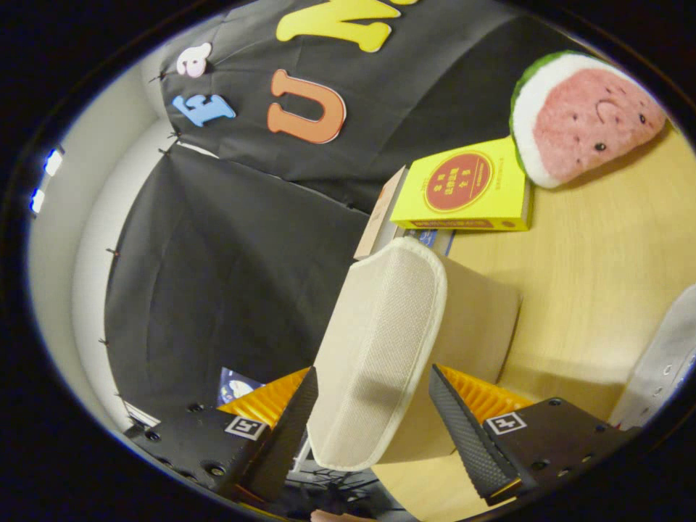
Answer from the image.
- Is the beige fabric storage box seen at [479, 319] or is the spot at pixel [344, 238] the farther one from the camera?
- the spot at pixel [344, 238]
- Which one is more distant from the lens: the black booth wall seen at [225, 290] or the spot at pixel [501, 118]?
- the black booth wall seen at [225, 290]
- Tell me how far into the scene the yellow book seen at [465, 188] sits, measured from the camera. Give it in cm.
- 30 cm
